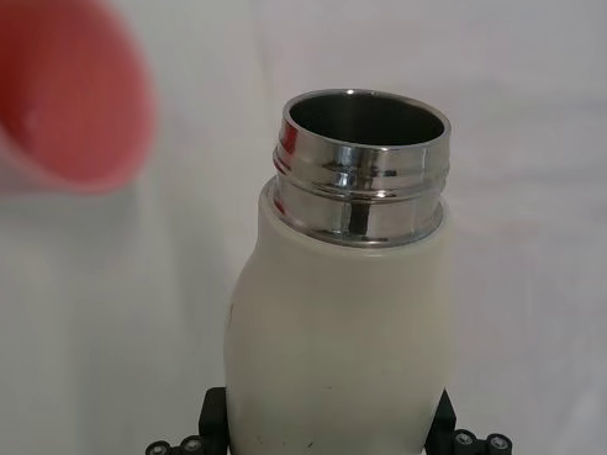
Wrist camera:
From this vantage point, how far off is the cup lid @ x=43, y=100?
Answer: 7.1 inches
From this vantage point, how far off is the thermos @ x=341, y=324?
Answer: 4.6 inches
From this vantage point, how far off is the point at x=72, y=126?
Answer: 7.0 inches
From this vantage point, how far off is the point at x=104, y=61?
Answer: 6.6 inches
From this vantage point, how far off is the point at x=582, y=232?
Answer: 13.7 inches
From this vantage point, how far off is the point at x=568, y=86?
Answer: 13.5 inches
